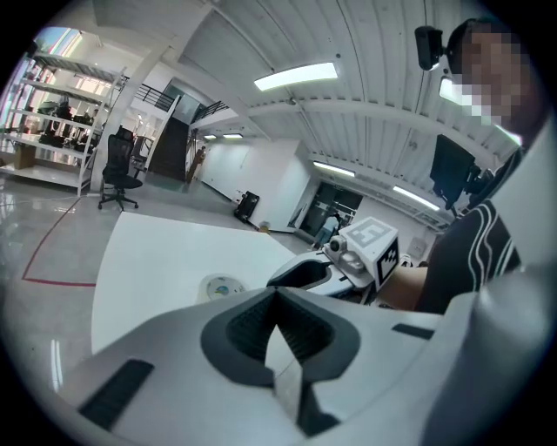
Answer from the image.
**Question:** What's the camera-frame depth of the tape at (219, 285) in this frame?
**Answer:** Looks like 258 millimetres.

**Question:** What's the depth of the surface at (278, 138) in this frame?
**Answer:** Looks like 3602 millimetres.

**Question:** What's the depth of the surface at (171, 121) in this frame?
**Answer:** Looks like 4286 millimetres.

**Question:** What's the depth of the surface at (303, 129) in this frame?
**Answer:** Looks like 2752 millimetres.

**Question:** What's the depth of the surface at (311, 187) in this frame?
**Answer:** Looks like 4533 millimetres.

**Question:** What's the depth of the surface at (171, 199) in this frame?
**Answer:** Looks like 2485 millimetres.

